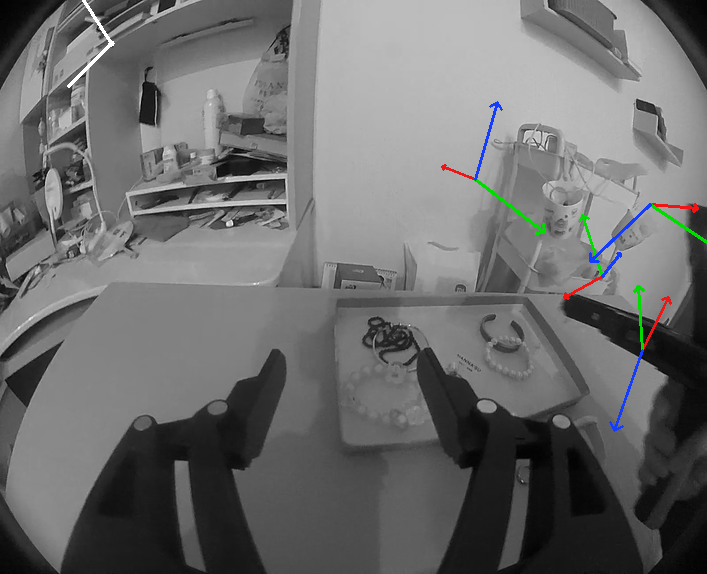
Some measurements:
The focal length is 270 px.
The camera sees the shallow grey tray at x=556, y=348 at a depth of 28.9cm.
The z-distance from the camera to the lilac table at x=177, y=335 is 29.5cm.
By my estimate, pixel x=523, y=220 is 61.5cm from the camera.
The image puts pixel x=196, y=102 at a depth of 55.0cm.
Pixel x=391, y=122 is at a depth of 63.8cm.
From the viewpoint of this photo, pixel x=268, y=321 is 33.3cm away.
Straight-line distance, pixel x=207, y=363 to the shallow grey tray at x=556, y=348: 44.5cm.
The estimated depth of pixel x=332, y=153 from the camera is 69.4cm.
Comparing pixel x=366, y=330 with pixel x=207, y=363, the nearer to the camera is pixel x=207, y=363.
